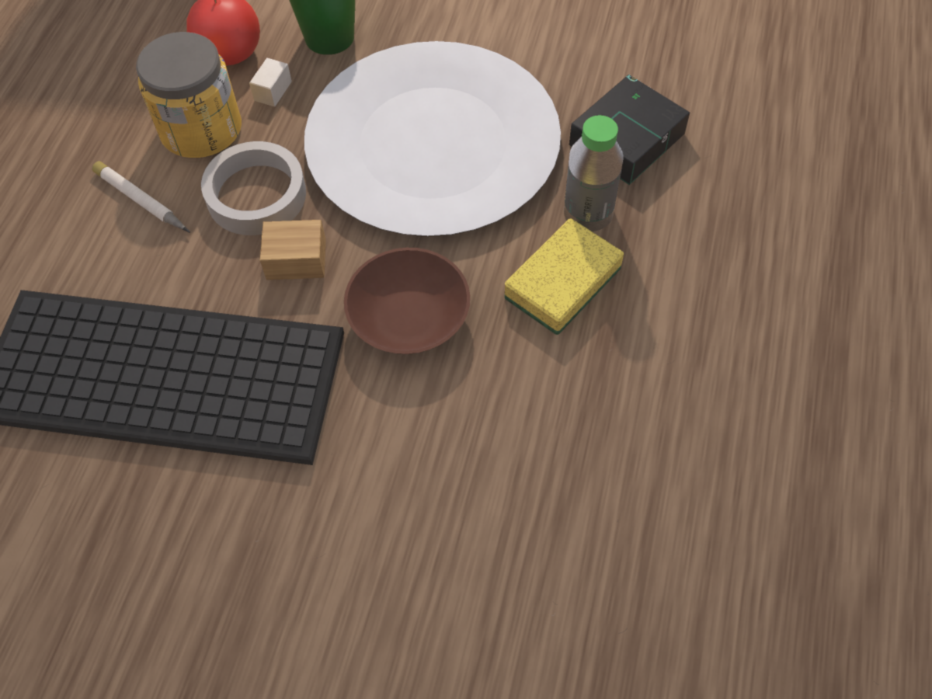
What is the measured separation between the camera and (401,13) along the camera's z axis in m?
1.112

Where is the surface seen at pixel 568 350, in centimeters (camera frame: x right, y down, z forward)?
(9.1, 0.1, 89.1)

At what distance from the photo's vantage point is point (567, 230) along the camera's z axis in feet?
3.039

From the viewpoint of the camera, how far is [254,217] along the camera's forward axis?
94.2 cm

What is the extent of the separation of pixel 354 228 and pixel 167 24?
360mm

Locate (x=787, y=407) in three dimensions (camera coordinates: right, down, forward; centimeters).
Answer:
(27.5, 4.9, 86.0)

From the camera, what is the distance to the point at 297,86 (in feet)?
3.473

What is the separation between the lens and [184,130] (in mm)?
970

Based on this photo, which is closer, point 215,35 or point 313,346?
point 313,346

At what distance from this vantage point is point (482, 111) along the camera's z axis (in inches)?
40.59

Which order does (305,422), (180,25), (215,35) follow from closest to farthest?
(305,422)
(215,35)
(180,25)

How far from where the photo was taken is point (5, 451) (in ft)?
2.790

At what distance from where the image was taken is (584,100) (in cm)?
104.2

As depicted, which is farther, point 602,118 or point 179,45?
point 179,45

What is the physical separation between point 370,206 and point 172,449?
293mm

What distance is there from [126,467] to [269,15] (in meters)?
0.547

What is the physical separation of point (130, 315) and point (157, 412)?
4.11 inches

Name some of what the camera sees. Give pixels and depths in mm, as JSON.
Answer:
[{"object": "marker", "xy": [137, 195], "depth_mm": 972}, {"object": "jar", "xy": [189, 94], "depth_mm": 936}]
